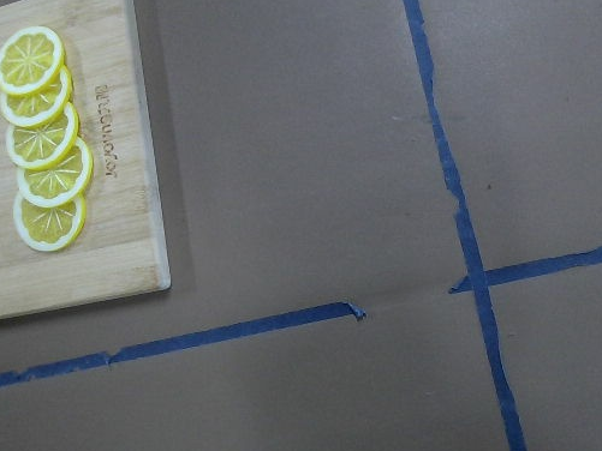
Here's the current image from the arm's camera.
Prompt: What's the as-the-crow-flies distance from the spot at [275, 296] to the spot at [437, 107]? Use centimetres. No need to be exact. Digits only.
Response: 17

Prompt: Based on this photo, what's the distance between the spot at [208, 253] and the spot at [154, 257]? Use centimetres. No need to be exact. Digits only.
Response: 4

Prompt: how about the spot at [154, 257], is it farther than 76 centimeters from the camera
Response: no

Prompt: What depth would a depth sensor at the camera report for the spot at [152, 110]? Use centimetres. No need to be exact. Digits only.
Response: 42

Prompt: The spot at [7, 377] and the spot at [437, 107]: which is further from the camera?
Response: spot at [7, 377]

